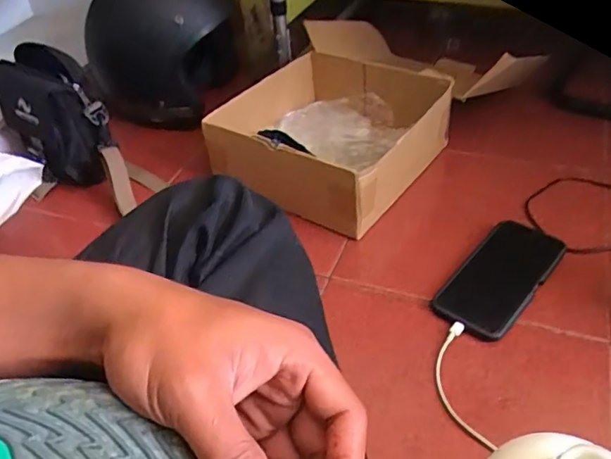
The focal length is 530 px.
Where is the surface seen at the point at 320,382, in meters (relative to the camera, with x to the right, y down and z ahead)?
(0.006, 0.064, 0.220)

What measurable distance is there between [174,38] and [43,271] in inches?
30.73

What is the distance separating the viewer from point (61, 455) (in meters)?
0.192

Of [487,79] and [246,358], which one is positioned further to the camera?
[487,79]

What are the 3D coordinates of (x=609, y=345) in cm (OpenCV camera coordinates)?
(30.0, 11.4, 52.2)

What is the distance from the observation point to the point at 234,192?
34.8 cm

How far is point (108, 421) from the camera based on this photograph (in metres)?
0.204

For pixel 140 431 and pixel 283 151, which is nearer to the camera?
pixel 140 431

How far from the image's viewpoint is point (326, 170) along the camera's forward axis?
24.14 inches

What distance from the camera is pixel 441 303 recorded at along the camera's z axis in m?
0.563

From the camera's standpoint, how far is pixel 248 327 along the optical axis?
8.87 inches

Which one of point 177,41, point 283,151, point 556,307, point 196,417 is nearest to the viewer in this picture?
point 196,417

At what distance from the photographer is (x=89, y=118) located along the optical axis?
74.7cm

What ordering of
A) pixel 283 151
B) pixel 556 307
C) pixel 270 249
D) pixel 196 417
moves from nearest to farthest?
pixel 196 417, pixel 270 249, pixel 556 307, pixel 283 151

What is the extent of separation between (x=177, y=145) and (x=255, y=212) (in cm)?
56.7

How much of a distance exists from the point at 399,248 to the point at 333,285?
9.6 centimetres

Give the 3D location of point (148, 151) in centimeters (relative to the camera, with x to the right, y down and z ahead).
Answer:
(-26.1, -13.1, 88.4)

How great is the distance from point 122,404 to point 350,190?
43.8cm

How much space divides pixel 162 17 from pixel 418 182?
54.0 cm

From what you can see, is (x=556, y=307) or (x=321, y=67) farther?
(x=321, y=67)

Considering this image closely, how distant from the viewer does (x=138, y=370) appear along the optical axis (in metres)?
0.201

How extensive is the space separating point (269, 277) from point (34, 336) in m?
0.134

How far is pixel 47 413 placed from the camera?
0.661ft
